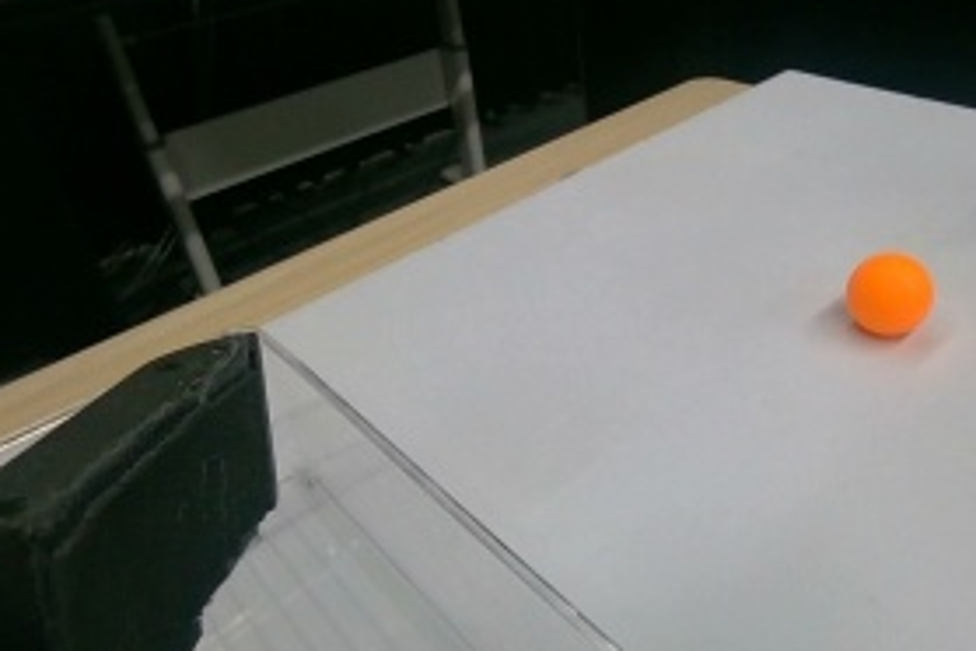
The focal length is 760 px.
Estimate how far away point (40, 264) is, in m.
1.275
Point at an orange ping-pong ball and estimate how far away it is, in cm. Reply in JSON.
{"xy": [890, 285], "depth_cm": 36.0}
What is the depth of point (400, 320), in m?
0.427
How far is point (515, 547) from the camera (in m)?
0.295
